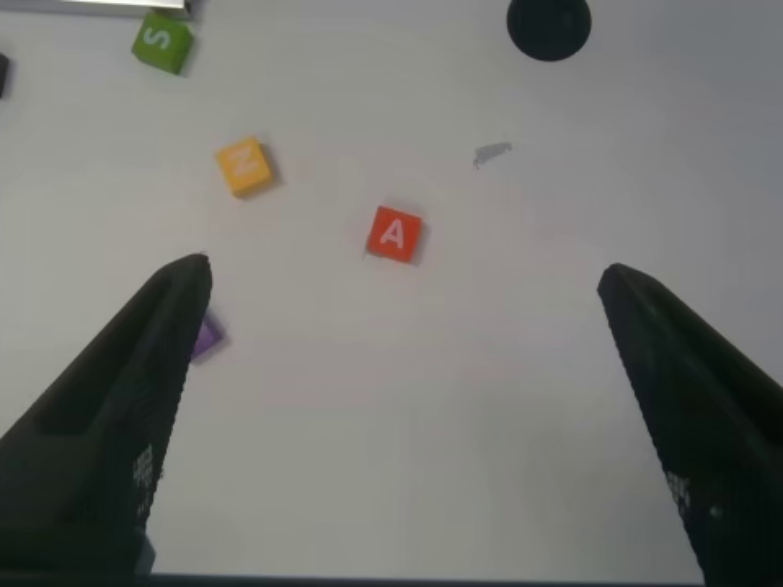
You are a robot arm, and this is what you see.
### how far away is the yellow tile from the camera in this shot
34.5 cm.

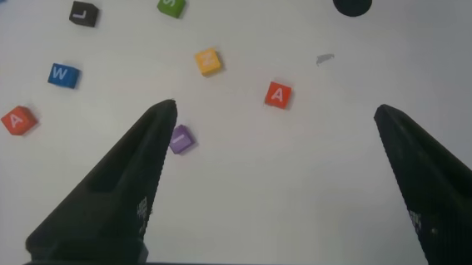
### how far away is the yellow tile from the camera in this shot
37.3 cm.

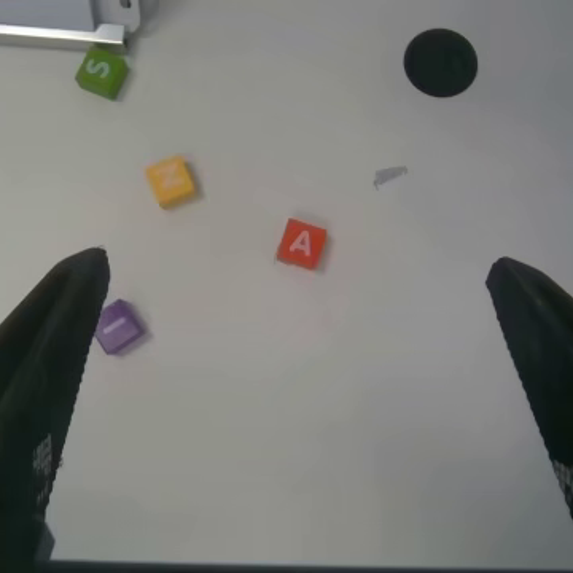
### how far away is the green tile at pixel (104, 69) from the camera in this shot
39.0 cm.

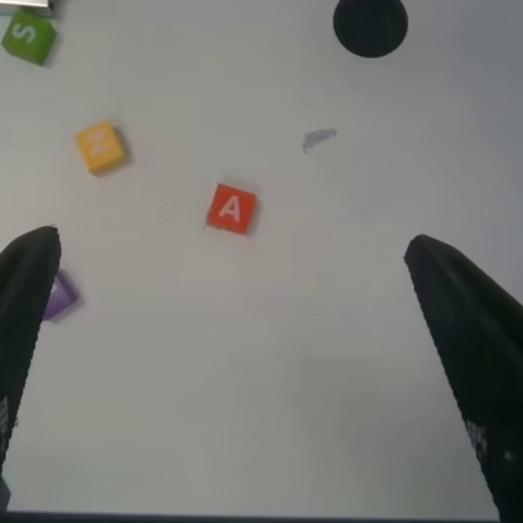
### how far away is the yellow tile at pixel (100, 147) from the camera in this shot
34.7 cm.

